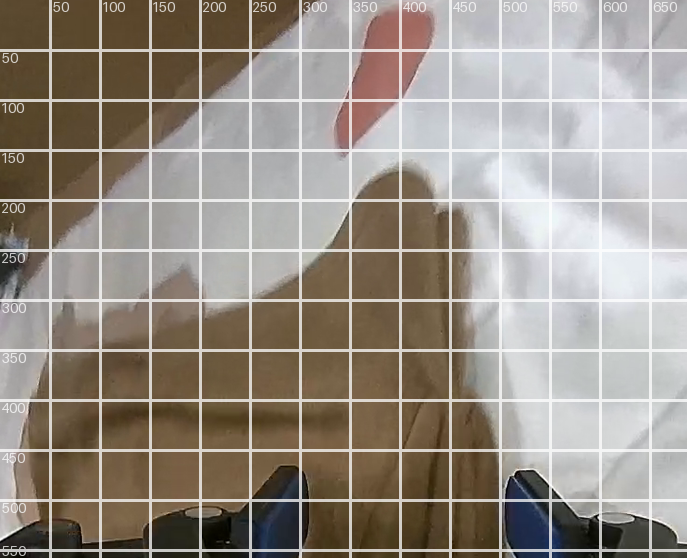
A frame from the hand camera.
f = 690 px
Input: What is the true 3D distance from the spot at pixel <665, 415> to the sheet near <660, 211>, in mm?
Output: 58 millimeters
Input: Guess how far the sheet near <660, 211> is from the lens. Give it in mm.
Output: 175 millimeters
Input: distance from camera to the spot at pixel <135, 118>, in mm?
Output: 585 millimeters
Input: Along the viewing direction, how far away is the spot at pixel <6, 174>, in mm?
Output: 694 millimeters
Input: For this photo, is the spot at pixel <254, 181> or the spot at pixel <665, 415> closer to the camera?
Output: The spot at pixel <665, 415>
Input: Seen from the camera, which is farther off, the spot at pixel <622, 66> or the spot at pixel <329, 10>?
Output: The spot at pixel <329, 10>
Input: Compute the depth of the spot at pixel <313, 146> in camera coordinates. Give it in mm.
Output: 319 millimeters
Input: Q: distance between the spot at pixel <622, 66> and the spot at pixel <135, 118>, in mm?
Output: 474 millimeters
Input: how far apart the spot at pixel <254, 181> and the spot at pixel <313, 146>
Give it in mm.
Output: 44 millimeters
